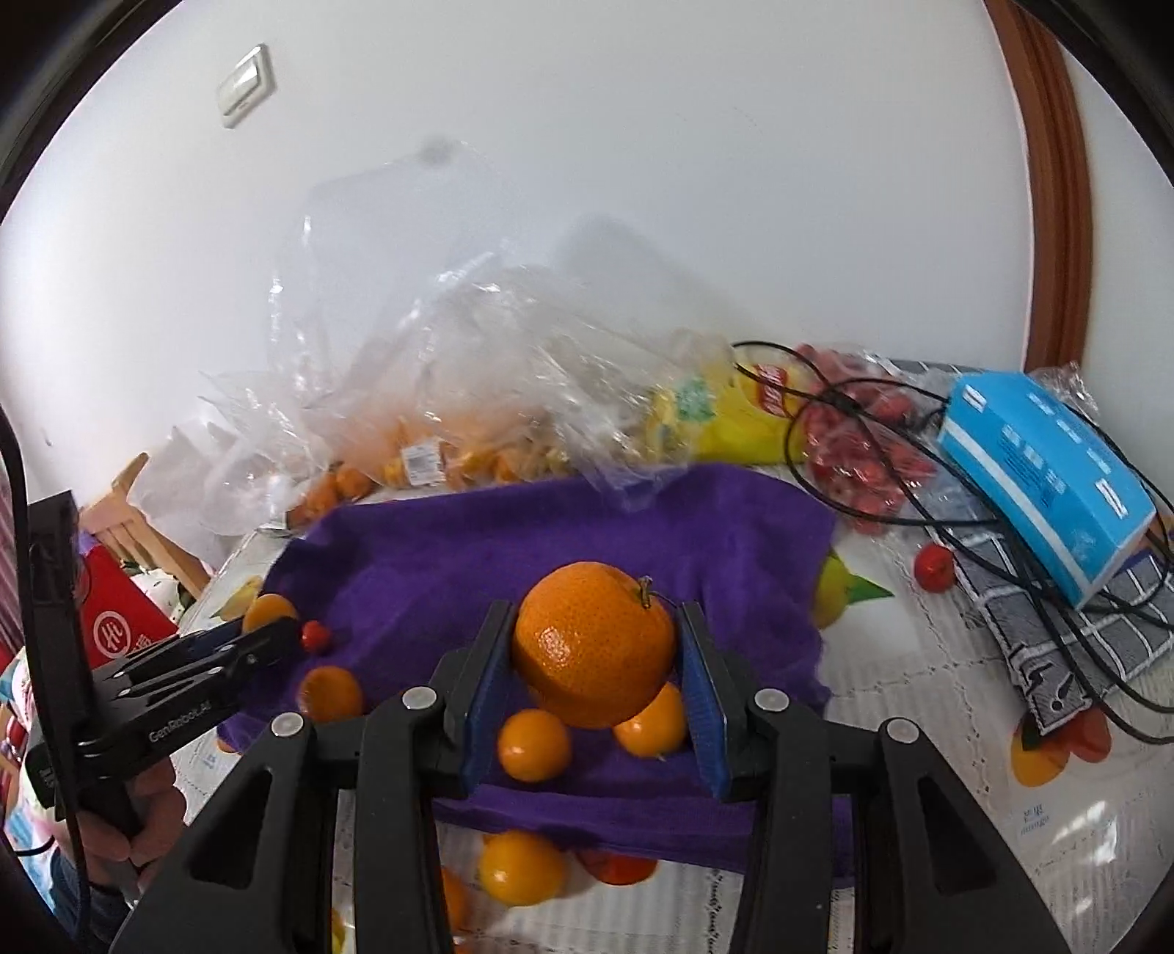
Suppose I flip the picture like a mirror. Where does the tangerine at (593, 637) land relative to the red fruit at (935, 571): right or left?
right
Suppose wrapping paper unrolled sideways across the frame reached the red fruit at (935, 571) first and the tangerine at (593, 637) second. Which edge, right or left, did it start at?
right
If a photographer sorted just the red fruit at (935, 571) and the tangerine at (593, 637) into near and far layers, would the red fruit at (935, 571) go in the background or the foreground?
the background
